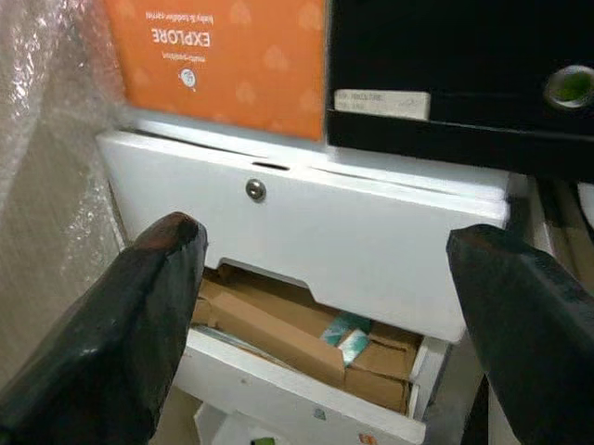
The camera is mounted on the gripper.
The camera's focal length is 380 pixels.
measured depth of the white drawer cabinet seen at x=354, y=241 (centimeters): 33
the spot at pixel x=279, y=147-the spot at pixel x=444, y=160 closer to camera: spot at pixel x=444, y=160
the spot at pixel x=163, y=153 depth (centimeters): 37
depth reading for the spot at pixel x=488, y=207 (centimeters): 27
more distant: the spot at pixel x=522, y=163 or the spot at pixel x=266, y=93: spot at pixel x=266, y=93
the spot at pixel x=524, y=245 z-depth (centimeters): 8
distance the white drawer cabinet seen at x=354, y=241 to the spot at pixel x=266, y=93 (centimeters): 15
